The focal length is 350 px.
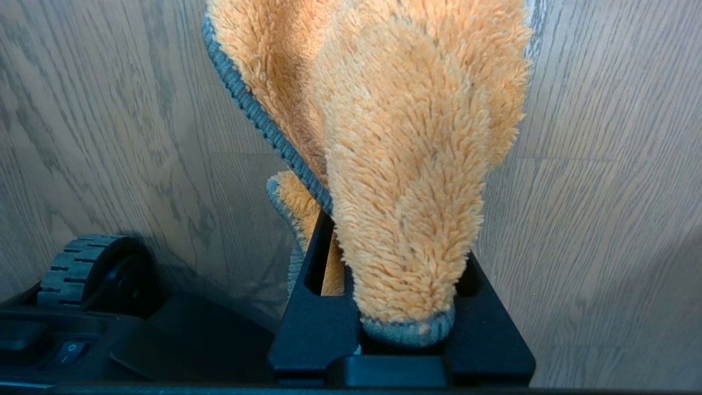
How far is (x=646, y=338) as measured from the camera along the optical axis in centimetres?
55.2

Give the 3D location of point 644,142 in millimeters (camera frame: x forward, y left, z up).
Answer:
(410, -345, 65)

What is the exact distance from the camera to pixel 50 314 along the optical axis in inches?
13.56

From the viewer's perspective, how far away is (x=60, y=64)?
0.397m

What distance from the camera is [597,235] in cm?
46.8

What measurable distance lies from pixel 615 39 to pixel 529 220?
0.220 metres

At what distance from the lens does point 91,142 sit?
43.6 cm

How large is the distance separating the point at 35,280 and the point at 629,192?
84.4cm

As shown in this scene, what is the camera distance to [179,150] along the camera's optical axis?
1.428 ft

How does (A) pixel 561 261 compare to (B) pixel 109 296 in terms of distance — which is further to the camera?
(A) pixel 561 261

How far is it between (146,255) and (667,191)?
2.250 ft

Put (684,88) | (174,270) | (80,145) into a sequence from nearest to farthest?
(684,88), (80,145), (174,270)

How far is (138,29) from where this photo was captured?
37.7 cm

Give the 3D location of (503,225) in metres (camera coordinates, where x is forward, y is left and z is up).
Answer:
(0.464, -0.201, -0.035)

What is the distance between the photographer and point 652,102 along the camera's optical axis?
15.30 inches

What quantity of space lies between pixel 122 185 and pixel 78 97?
11.3 cm

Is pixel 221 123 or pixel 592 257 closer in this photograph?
pixel 221 123

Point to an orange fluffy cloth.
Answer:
(406,165)
